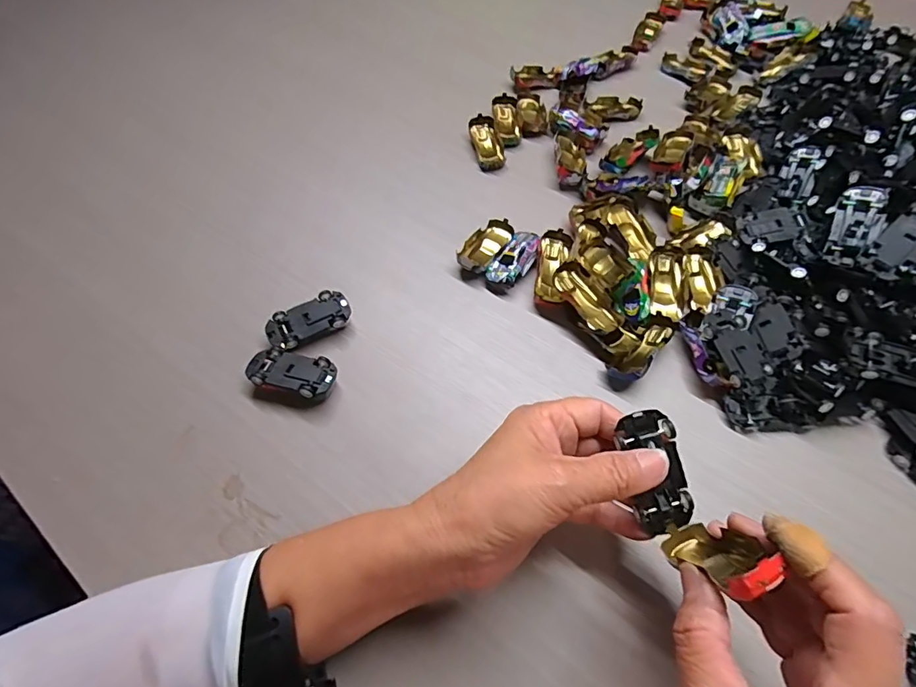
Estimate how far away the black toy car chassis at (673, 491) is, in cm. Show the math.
Opposite edges: (638, 411), (668, 532)
True size ≈ 6.7 cm
Size in pixels = √((668 - 638)² + (532 - 411)²) = 125 px
Focal length ≈ 480 px
Distance = focal length × true size / size in pixels = 480 × 6.7 / 125 = 25.7 cm
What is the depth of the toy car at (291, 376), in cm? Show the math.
Opposite edges: (251, 359), (334, 386)
True size ≈ 6.5 cm
Size in pixels = √((334 - 251)² + (386 - 359)²) = 87 px
Distance = focal length × true size / size in pixels = 480 × 6.5 / 87 = 35.9 cm
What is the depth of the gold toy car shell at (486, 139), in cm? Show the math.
Opposite edges: (477, 114), (497, 170)
True size ≈ 6.2 cm
Size in pixels = √((497 - 477)² + (170 - 114)²) = 59 px
Distance = focal length × true size / size in pixels = 480 × 6.2 / 59 = 50.4 cm
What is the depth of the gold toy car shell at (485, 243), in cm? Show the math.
Opposite edges: (506, 219), (462, 269)
True size ≈ 6.0 cm
Size in pixels = √((506 - 462)² + (269 - 219)²) = 67 px
Distance = focal length × true size / size in pixels = 480 × 6.0 / 67 = 43.0 cm
